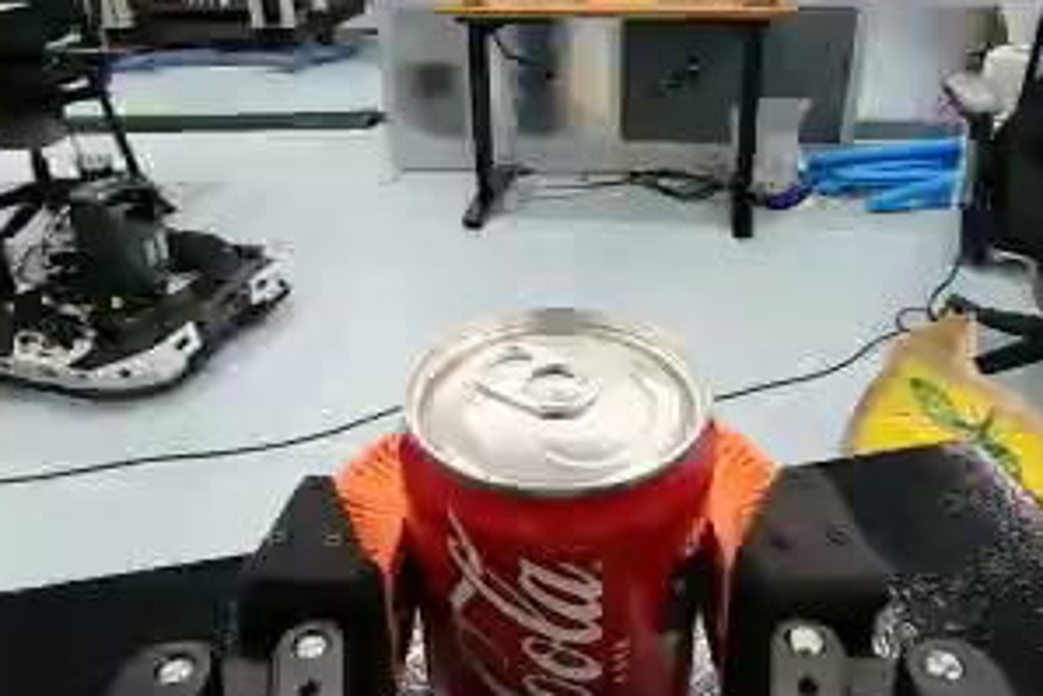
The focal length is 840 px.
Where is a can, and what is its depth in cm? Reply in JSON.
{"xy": [561, 424], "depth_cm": 15.3}
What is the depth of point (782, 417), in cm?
178.0
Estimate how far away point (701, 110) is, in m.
2.976
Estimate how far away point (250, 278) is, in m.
2.132
